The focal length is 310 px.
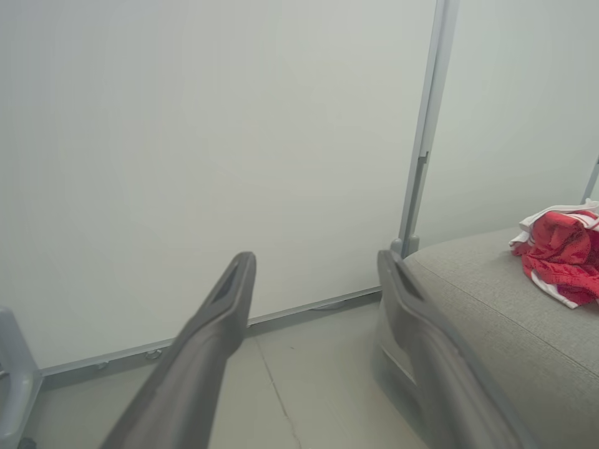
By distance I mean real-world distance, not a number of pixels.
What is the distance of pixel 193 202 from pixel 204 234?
0.240 ft

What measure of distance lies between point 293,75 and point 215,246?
1.315 ft

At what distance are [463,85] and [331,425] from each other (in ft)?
3.009

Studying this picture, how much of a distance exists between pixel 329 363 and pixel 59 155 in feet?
2.321

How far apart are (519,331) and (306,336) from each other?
56.7cm

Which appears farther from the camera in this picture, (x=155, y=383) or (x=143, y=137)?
(x=143, y=137)

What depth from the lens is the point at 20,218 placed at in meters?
0.534

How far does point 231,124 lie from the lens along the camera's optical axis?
2.039ft

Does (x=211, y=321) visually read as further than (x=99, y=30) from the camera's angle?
No

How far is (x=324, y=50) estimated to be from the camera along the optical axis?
644 millimetres

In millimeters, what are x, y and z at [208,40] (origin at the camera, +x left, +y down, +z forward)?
(160, -327, 556)

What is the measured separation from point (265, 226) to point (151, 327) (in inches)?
13.54

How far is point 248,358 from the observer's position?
0.770 metres

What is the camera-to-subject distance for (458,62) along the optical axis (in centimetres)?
78.3

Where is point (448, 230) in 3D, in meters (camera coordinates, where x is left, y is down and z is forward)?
(-0.512, 0.019, 1.007)

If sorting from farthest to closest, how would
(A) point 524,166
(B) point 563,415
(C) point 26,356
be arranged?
(A) point 524,166 → (C) point 26,356 → (B) point 563,415

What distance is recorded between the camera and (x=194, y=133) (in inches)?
23.68

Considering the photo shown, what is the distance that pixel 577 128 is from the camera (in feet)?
3.530

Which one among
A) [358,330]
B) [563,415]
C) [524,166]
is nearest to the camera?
[563,415]

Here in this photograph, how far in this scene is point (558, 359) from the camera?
0.342 metres

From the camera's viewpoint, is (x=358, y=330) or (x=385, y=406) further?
(x=358, y=330)

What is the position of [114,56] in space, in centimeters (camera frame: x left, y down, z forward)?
(29.9, -27.3, 51.2)

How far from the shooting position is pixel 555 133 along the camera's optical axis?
1037mm
